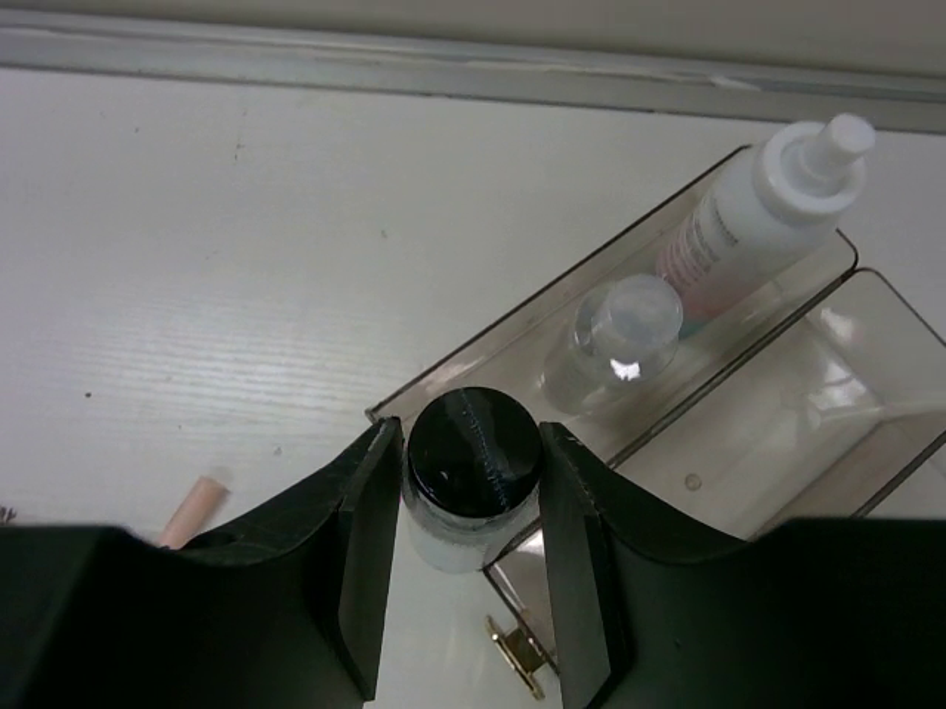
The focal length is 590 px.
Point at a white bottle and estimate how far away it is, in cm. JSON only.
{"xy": [773, 206], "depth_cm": 19.1}
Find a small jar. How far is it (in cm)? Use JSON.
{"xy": [475, 443], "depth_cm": 13.2}
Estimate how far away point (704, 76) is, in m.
0.38
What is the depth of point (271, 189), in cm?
33.3
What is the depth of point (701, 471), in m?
0.30
